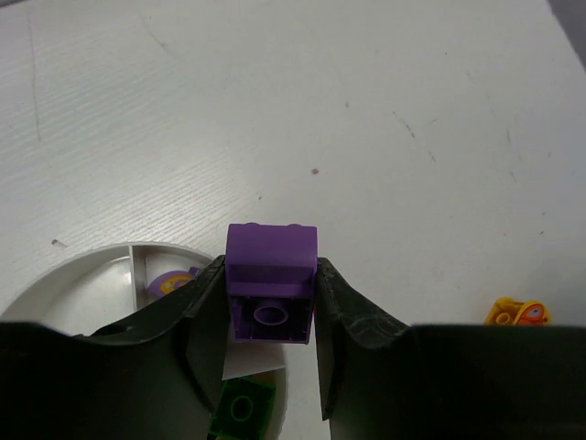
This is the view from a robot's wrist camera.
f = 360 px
[request] what is distance of the spot at pixel [75, 97] to the camera
Answer in a sentence.
[reply] From where the picture was taken, the spot at pixel [75, 97] is about 26.6 cm away.
[request] I'd like the distance from the camera to the spot at pixel [159, 77]. Answer in a sentence.
[reply] Relative to the camera, the spot at pixel [159, 77] sits at a depth of 28.6 cm.
[request] distance camera the spot at pixel [267, 301]
Answer in a sentence.
[reply] Relative to the camera, the spot at pixel [267, 301] sits at a depth of 14.5 cm.
